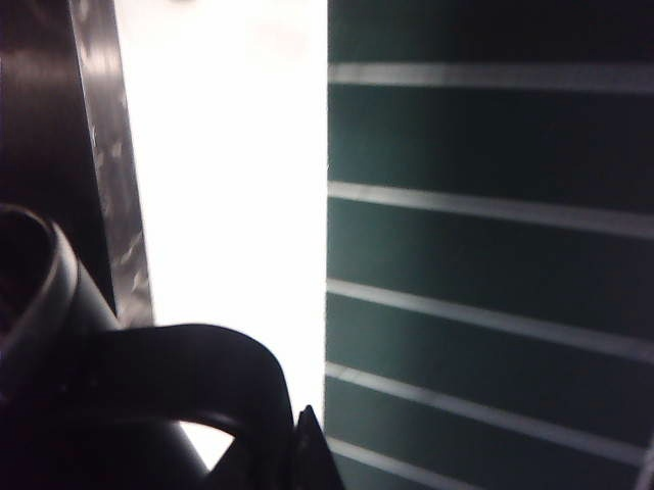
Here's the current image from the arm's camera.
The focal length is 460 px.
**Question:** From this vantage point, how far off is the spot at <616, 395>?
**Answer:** around 30.2 cm

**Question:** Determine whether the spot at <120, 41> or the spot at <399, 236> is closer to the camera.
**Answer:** the spot at <120, 41>

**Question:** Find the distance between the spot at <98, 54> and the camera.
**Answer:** around 20.8 cm

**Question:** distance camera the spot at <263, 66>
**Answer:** around 31.5 cm

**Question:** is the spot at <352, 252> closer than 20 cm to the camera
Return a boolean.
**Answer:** false

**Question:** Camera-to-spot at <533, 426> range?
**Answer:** around 33.2 cm

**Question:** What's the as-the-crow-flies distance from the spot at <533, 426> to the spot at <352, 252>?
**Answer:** around 17.9 cm

